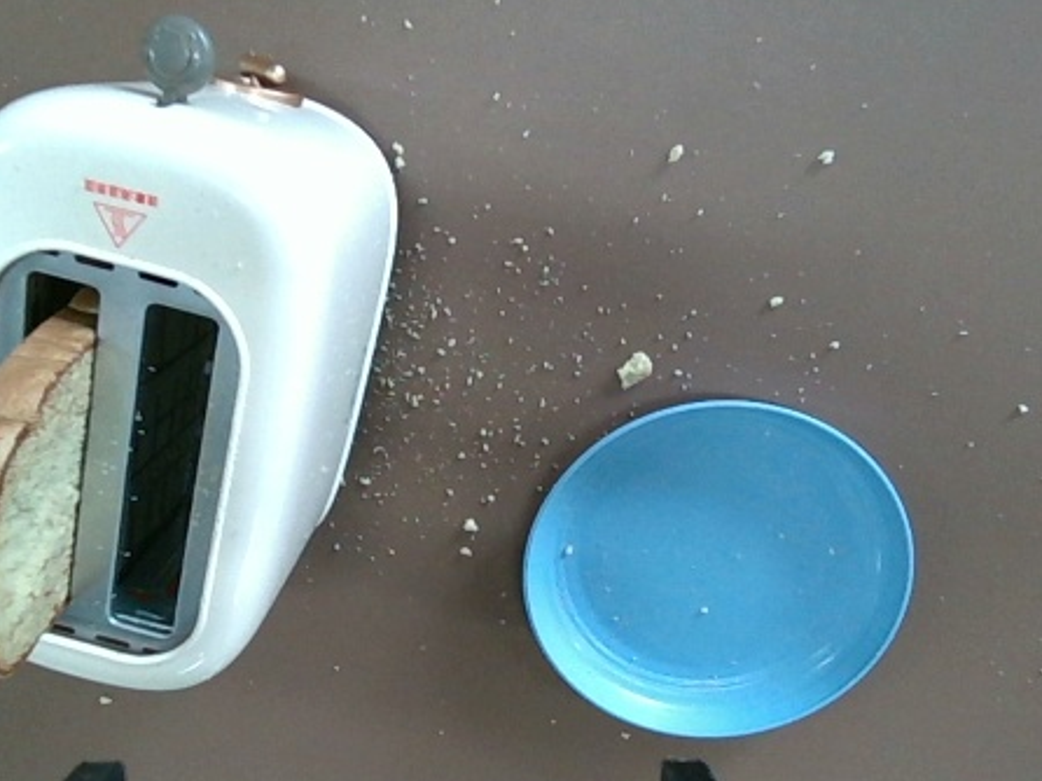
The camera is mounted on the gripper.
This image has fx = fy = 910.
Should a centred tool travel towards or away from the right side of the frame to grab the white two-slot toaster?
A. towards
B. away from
B.
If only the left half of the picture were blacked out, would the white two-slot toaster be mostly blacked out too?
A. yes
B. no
A.
